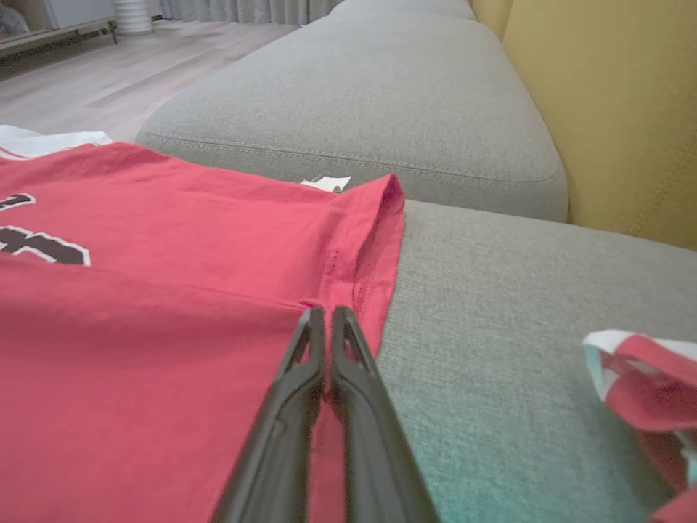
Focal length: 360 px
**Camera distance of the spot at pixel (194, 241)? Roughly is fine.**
It's 0.19 metres away.

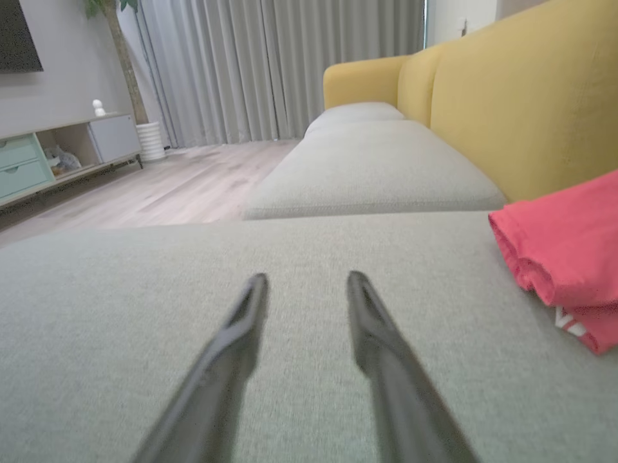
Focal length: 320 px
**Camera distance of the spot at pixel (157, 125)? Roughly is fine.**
It's 3.17 metres away.

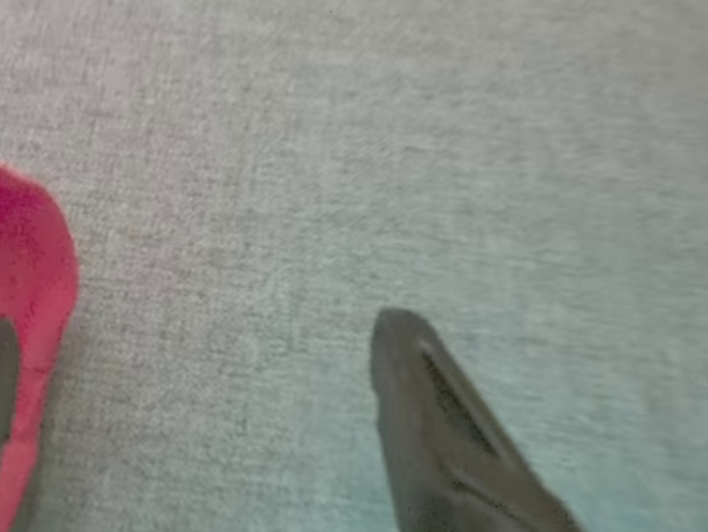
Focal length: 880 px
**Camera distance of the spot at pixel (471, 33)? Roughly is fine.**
It's 0.18 metres away.

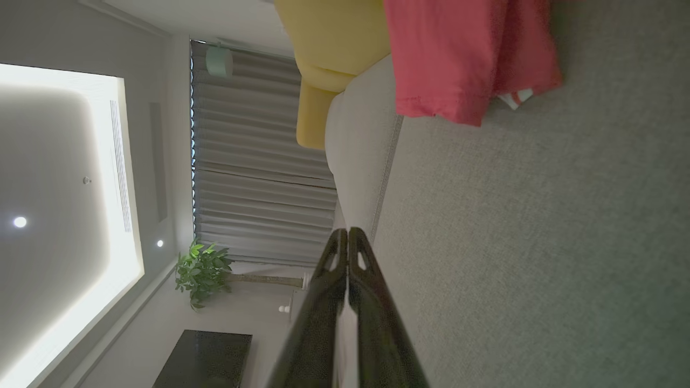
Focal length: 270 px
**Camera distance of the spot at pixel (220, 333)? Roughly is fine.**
It's 2.78 metres away.

